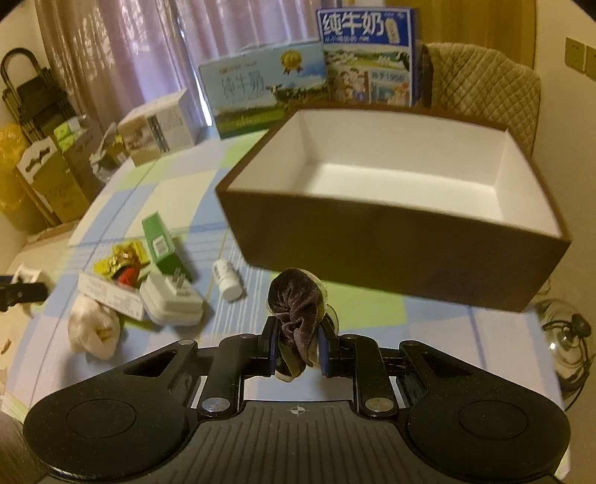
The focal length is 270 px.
sensor-to-cream sock located at (95, 328) distance	25.9 cm
the dark brown velvet scrunchie located at (296, 309) depth (from camera)	12.7 cm
depth of the open brown box located at (391, 242)	23.1 cm
range the cream sock located at (95, 328) to the point at (354, 274)	30.6 cm
straight-line distance the dark brown velvet scrunchie located at (296, 309) to the open brown box located at (391, 242)	13.7 cm
camera range gap the point at (140, 193) over the point at (354, 274)	24.5 cm
viewer distance to the point at (171, 110)	54.4 cm
